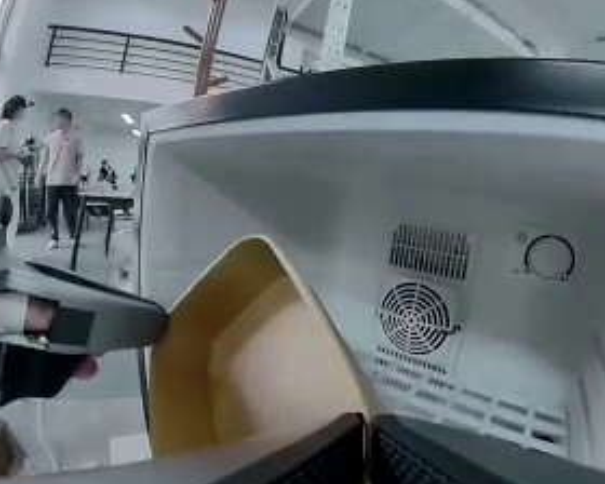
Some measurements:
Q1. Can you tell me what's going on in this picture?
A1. A gripper's view shows a yellowish bin being held at the opening of a white-lined, fridge-like compartment, with people standing in a large room behind it.

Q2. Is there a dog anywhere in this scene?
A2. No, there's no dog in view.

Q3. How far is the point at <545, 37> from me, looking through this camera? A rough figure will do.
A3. 172cm

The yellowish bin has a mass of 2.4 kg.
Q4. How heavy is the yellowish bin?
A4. 2.4 kg

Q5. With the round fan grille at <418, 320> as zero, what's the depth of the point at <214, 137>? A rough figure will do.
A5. -11cm

